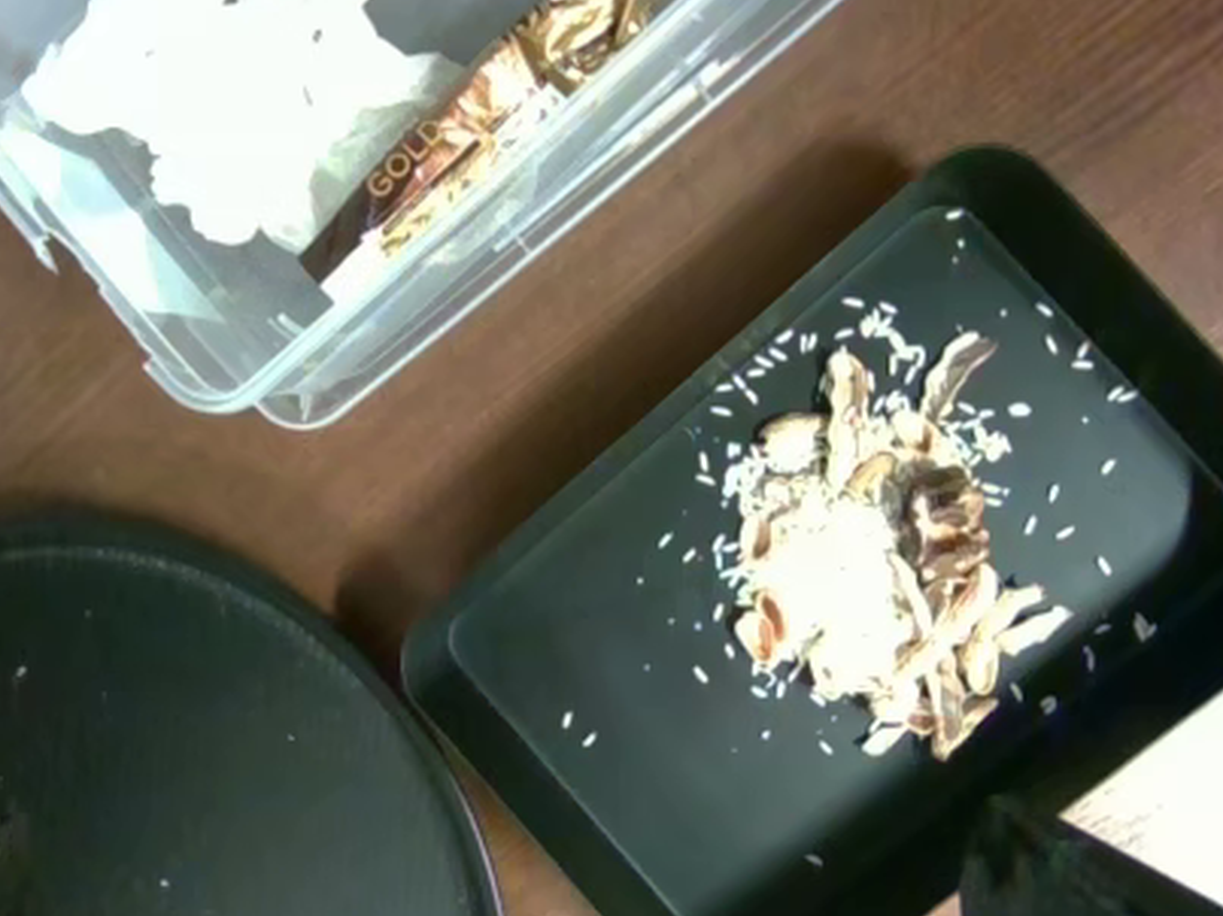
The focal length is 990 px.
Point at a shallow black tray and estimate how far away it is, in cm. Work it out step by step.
Position in the image: (757, 847)
Opposite edges: (575, 875), (1190, 334)
Apparent span = √((1190 − 575)² + (875 − 334)²) = 819 px
True span ≈ 27.6 cm
Distance from the camera = focal length × true span ÷ apparent span = 990 × 27.6 ÷ 819 = 33.4 cm
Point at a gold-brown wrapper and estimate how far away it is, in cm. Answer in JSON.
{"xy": [569, 34], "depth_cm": 33.7}
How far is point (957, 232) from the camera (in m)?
0.348
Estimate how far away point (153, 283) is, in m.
0.318
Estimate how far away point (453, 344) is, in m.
0.381
